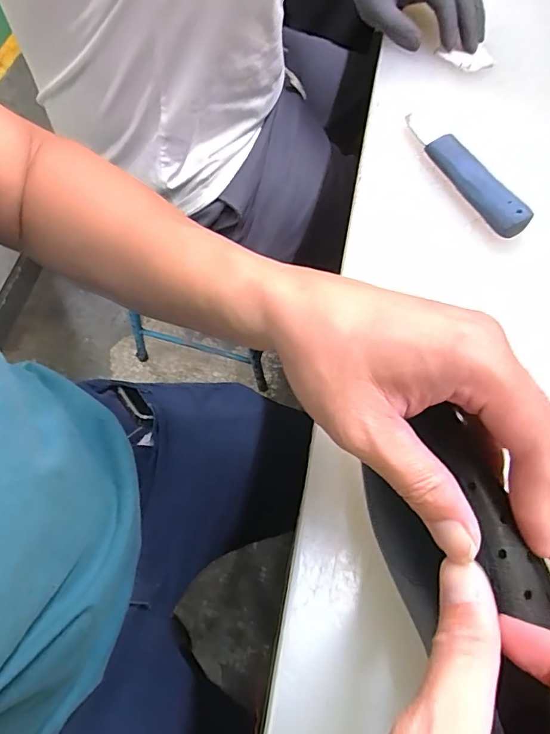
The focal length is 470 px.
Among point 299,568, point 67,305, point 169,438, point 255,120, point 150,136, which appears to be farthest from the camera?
point 67,305

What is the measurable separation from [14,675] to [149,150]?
49.0 centimetres

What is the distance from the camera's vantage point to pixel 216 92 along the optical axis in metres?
0.508

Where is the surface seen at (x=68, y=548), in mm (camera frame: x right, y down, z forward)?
(-123, 108, 277)

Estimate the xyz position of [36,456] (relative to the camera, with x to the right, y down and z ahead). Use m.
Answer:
(-0.136, 0.051, 0.266)

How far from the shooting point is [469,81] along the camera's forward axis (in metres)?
0.494

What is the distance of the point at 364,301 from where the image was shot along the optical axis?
0.200m

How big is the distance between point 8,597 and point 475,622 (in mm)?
212

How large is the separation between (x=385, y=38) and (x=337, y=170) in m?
0.187

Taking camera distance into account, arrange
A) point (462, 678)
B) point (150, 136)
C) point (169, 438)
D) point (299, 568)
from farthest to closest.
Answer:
point (150, 136) → point (169, 438) → point (299, 568) → point (462, 678)

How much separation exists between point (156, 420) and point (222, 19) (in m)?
0.385

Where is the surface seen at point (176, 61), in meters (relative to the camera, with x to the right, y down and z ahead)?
(-0.102, -0.314, 0.480)

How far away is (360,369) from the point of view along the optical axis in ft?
0.622

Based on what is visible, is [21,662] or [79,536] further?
[79,536]

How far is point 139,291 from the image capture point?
0.875 feet

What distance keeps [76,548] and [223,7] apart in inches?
18.37

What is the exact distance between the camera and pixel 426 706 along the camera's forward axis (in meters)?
0.159

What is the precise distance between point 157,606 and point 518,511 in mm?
337

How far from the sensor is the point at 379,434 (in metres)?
0.191

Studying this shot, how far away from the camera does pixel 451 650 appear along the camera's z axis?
0.572 ft

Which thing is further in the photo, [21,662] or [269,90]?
[269,90]

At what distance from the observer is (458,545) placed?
195mm

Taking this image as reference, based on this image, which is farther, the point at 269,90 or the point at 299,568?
the point at 269,90
